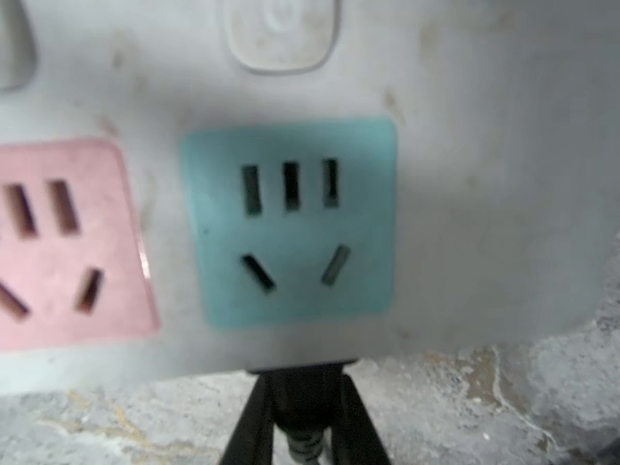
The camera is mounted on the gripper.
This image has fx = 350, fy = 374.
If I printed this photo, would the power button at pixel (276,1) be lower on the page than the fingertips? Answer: no
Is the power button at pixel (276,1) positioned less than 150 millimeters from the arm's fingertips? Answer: yes
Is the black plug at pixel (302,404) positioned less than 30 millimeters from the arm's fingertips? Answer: yes
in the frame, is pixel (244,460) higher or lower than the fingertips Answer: lower
